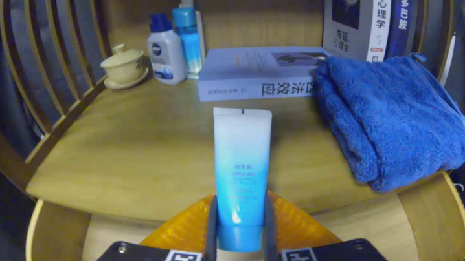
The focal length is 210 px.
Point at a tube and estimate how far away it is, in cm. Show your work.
Location: (240, 123)
Edges: (215, 179), (266, 179)
Span in pixels = 266 - 215 = 51 px
Actual span ≈ 3.1 cm
Distance = focal length × actual span / span in pixels = 210 × 3.1 / 51 = 12.8 cm
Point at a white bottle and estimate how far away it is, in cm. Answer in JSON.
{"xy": [162, 41], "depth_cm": 29.9}
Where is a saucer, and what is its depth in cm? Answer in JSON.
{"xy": [111, 83], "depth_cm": 33.3}
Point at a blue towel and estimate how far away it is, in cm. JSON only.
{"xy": [401, 128], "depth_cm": 13.3}
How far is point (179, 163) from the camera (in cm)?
19.1
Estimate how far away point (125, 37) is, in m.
0.365
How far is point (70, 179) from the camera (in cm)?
16.4
